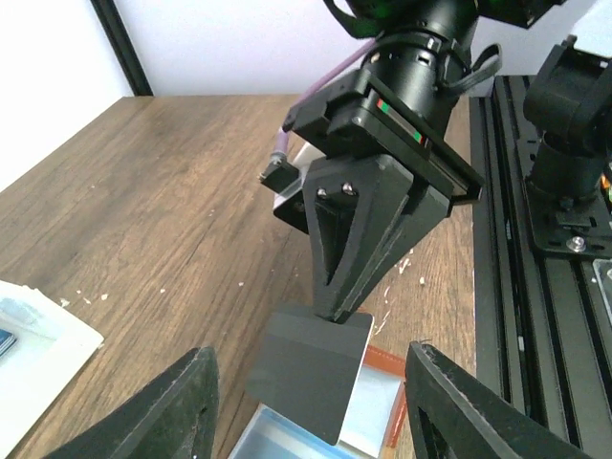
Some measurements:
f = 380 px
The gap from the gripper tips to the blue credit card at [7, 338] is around 40.9 centimetres.
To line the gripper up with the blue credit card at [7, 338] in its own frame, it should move 29.9 centimetres to the left and 17.7 centimetres down.
